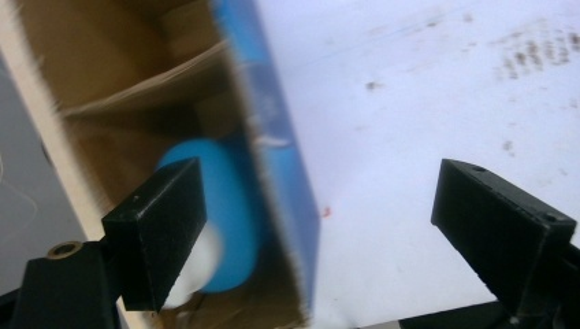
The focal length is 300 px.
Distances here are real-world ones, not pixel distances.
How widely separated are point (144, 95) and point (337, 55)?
0.181m

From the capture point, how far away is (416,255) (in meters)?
0.315

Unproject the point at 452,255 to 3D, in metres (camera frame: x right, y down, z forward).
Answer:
(0.171, 0.096, 0.311)

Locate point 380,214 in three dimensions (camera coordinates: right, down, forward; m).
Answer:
(0.095, 0.052, 0.310)

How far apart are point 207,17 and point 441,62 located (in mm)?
227

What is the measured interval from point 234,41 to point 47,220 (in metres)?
0.433

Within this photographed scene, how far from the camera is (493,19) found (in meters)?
0.265

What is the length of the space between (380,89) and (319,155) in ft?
0.287

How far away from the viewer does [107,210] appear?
162 millimetres

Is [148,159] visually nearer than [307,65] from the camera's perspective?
Yes

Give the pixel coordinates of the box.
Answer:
(287, 170)

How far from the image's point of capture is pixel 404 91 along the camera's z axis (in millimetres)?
284

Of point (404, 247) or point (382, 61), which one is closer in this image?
point (382, 61)

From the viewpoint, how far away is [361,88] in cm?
28.8

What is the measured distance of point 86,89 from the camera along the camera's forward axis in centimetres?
17.3

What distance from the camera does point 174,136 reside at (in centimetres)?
25.2

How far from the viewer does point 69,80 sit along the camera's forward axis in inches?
6.37

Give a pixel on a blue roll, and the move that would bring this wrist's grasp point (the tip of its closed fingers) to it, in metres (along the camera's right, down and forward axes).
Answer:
(229, 211), offset (-0.043, 0.018, 0.050)

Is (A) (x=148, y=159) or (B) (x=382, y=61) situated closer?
(A) (x=148, y=159)
